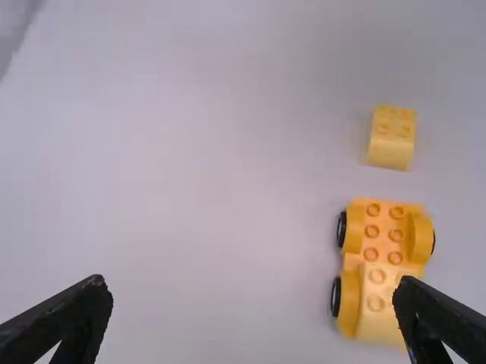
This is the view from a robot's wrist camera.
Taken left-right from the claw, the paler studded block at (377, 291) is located 78 mm to the right.
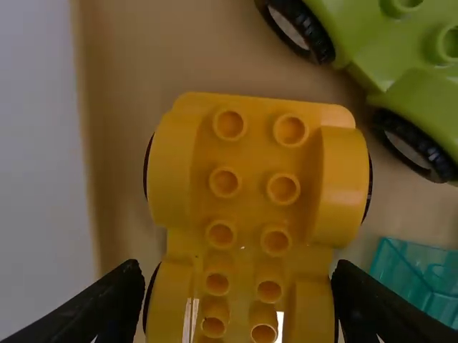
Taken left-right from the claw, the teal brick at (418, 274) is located 61 mm to the right.
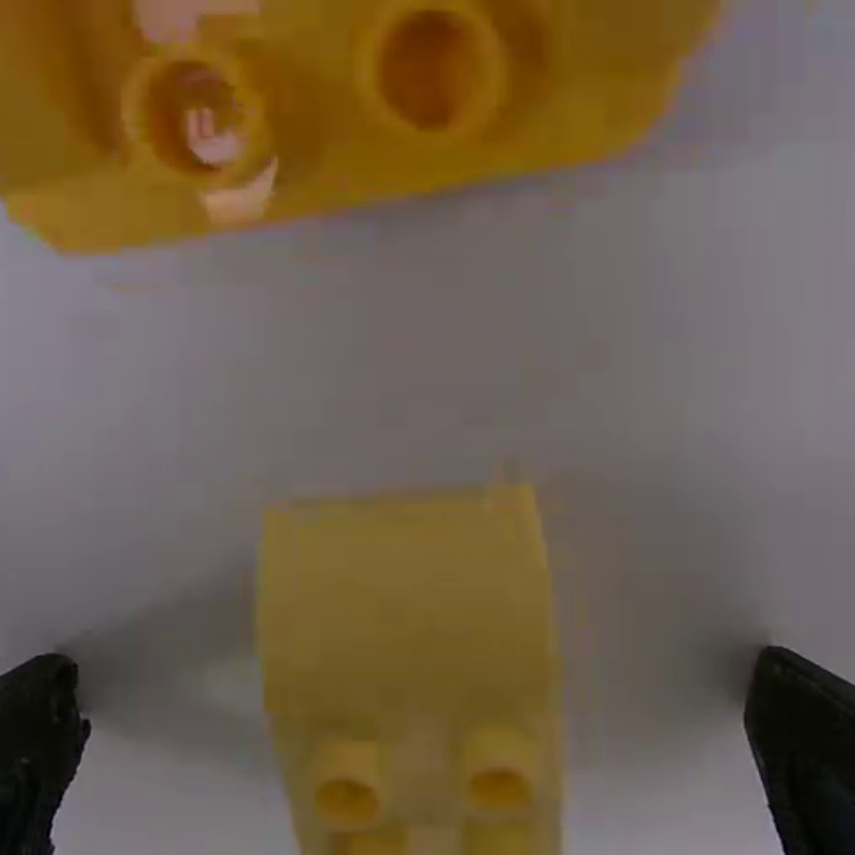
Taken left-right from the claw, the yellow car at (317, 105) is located 7 mm to the left.
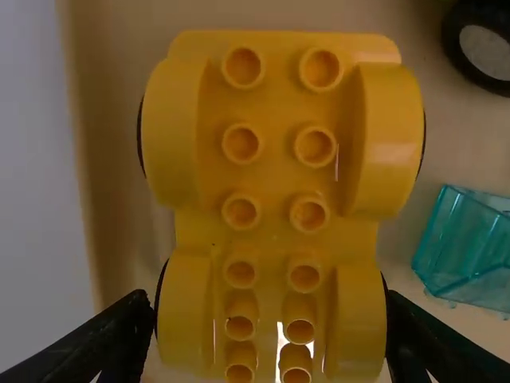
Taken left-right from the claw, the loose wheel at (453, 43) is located 48 mm to the right.
